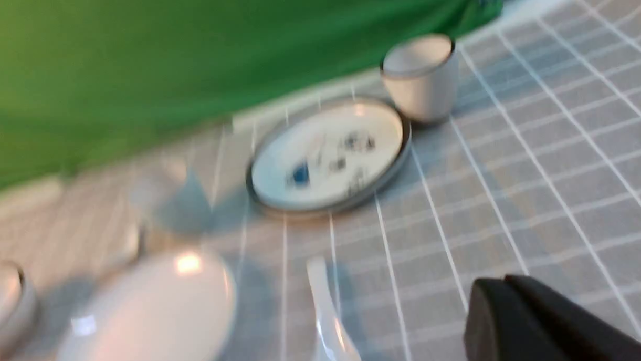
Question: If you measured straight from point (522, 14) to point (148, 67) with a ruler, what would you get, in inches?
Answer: 19.8 in.

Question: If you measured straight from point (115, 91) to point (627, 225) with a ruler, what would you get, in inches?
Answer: 25.2 in.

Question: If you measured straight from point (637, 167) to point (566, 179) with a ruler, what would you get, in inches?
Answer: 2.0 in.

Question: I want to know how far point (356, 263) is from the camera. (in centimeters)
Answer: 41.3 cm.

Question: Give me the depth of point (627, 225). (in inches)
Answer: 13.6 in.

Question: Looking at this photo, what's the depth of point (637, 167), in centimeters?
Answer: 37.7 cm.

